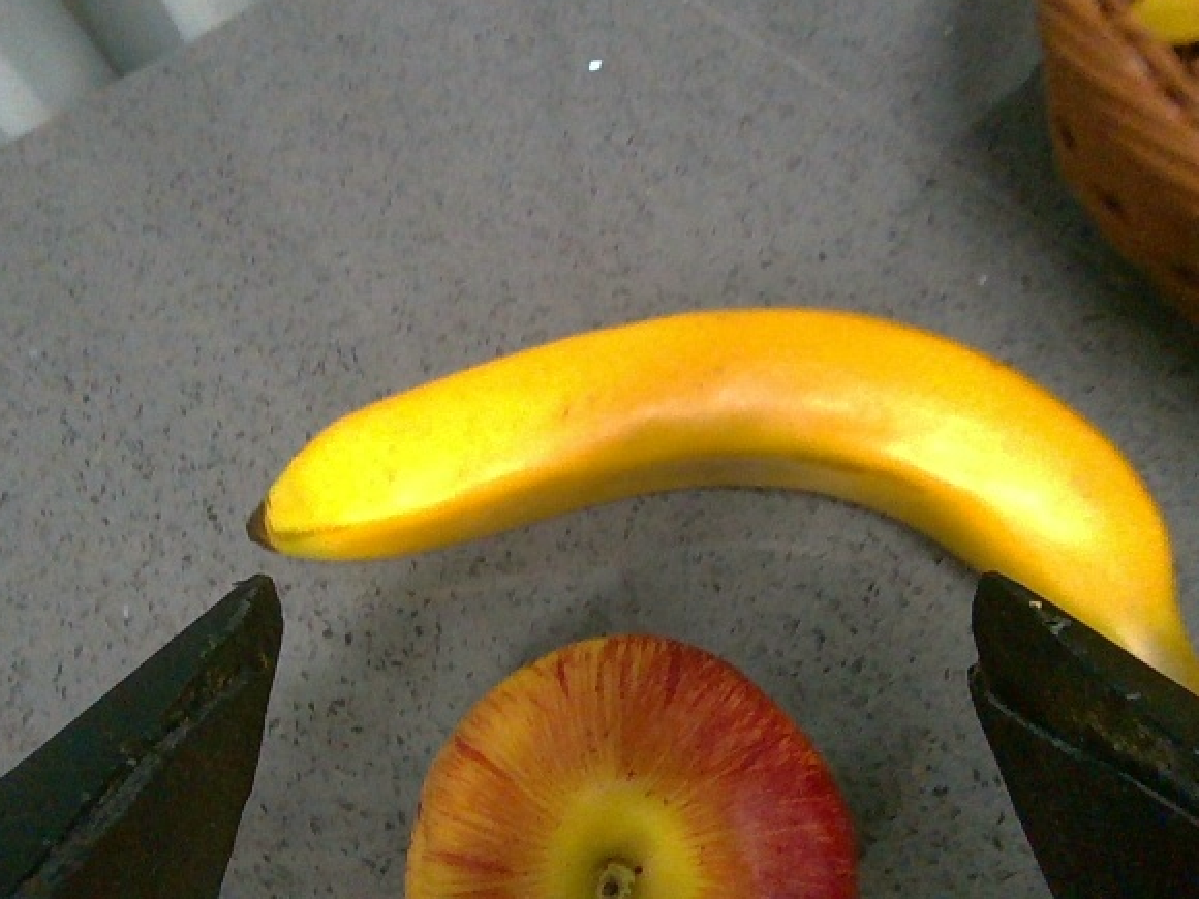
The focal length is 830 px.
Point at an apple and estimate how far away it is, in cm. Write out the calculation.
Position in the image: (631, 778)
Opposite edges: (433, 766), (827, 766)
Apparent size = 827 - 433 = 394 px
Real size ≈ 5.4 cm
Distance = focal length · real size / apparent size = 830 · 5.4 / 394 = 11.4 cm
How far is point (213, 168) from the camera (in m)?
0.277
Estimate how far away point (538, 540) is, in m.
0.195
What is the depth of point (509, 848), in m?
0.106
